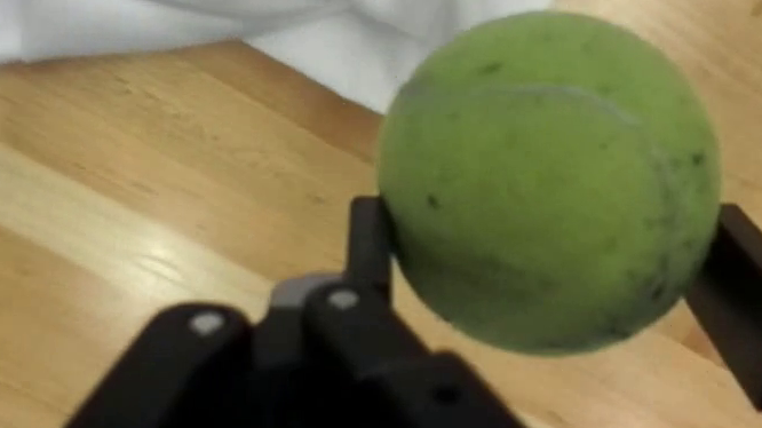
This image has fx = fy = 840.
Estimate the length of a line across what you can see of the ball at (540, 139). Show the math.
True size ≈ 6.4 cm
Edge pixels: (505, 18), (601, 348)
Size in the image = √((601 - 505)² + (348 - 18)²) = 344 px
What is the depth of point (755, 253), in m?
0.141
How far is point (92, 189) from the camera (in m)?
0.269
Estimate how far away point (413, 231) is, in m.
0.154
